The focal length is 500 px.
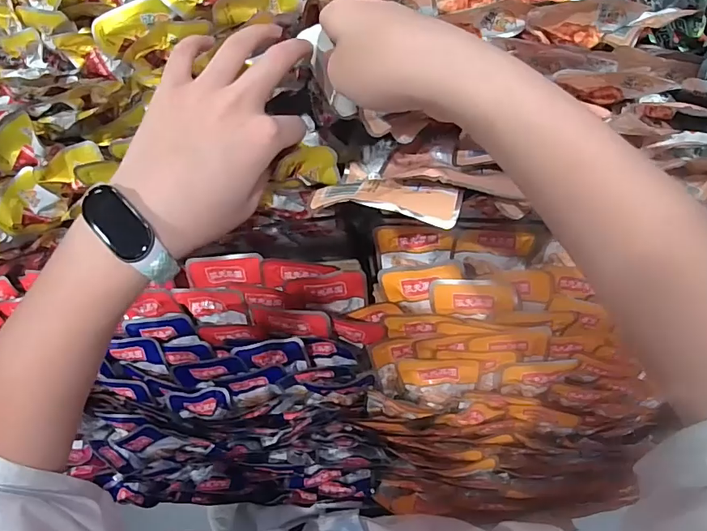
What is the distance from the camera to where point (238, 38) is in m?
0.273

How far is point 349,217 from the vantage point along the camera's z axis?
1.365ft

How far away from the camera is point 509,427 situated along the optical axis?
0.418m

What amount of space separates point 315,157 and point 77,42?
209 millimetres

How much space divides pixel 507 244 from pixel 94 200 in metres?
0.322

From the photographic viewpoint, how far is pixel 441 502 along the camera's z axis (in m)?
0.412

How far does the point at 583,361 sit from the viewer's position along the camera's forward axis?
39.5cm

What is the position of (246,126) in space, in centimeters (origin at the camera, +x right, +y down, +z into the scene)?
(-5.6, -7.5, 25.5)

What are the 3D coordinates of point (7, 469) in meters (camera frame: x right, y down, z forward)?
(-0.213, 0.115, 0.232)

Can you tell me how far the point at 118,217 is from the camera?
0.222 meters

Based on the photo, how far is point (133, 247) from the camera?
0.223m

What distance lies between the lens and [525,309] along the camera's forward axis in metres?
0.414

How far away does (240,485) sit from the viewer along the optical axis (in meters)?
0.438

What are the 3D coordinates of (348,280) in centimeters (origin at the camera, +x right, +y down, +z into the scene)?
(-0.4, 1.4, 43.8)

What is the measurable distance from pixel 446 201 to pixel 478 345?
166mm
